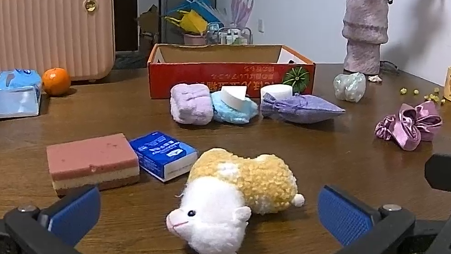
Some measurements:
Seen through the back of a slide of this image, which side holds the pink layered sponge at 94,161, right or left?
right
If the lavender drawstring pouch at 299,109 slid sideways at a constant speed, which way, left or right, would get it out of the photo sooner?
right
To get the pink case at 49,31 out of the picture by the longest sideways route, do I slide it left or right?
right
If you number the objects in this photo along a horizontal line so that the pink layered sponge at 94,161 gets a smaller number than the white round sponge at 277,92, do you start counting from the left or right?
left
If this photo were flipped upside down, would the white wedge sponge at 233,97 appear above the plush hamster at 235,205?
no
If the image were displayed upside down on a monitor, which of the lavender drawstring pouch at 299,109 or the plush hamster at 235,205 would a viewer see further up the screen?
the plush hamster
